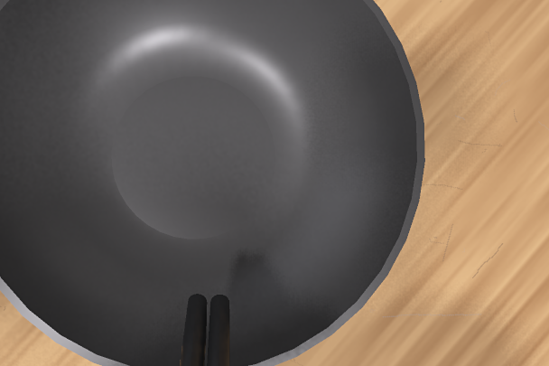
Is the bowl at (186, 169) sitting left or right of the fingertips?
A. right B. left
B. left
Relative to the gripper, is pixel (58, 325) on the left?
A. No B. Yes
B. Yes
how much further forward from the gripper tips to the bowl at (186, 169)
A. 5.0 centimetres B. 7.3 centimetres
B. 7.3 centimetres
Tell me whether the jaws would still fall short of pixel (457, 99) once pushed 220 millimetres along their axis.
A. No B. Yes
A. No
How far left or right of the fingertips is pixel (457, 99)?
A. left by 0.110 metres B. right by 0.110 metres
B. right by 0.110 metres
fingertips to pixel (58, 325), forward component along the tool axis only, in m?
0.015 metres
